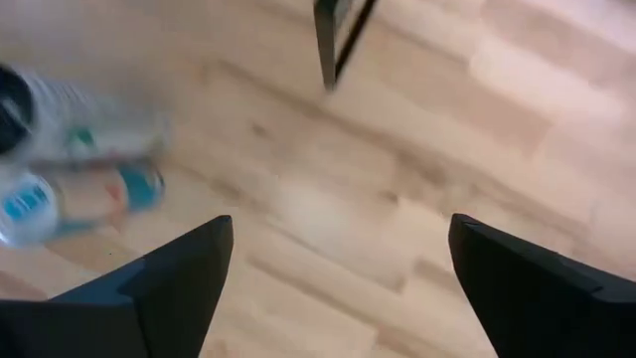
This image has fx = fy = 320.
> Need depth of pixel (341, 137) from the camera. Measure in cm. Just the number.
32.8
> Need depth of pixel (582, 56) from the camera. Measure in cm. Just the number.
30.7
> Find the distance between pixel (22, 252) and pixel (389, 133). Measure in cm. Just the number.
42.8
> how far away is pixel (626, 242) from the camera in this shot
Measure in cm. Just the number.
31.6
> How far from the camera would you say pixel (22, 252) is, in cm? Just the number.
36.2
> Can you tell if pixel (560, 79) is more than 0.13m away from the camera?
yes
